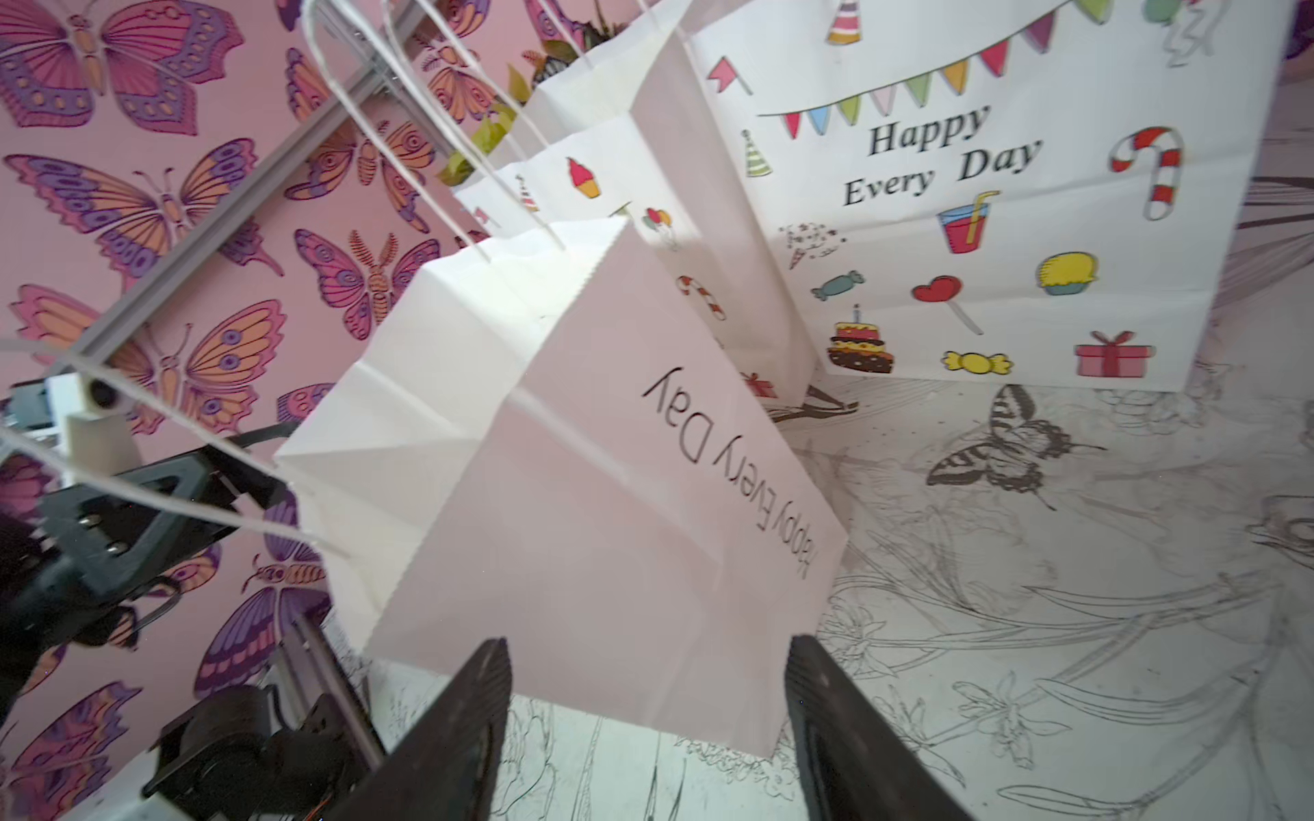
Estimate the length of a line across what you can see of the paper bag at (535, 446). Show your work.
True size ≈ 32.6 cm
Edge pixels: (328, 393), (841, 526)
Apparent size = √((841 - 328)² + (526 - 393)²) = 530 px
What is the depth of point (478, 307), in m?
0.31
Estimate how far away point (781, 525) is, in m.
0.25
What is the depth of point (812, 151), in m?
0.26
